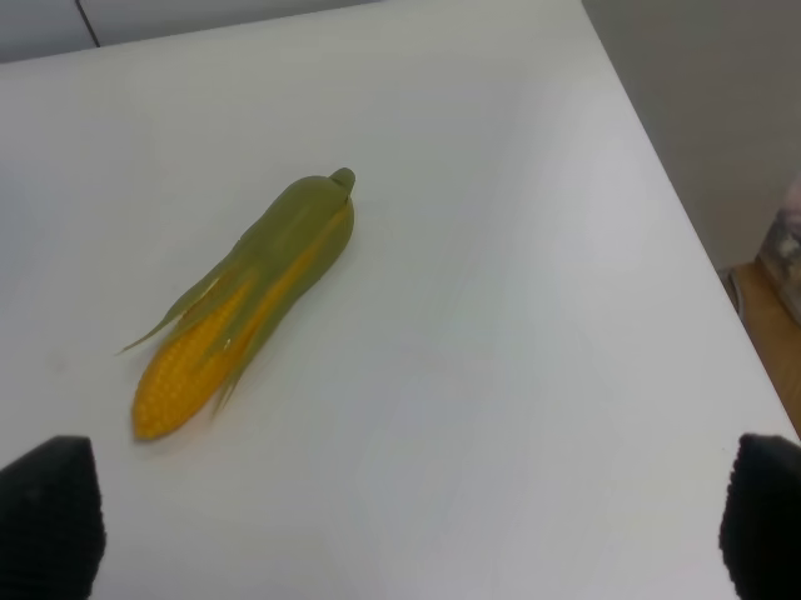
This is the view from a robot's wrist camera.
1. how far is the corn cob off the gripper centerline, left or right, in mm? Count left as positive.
86
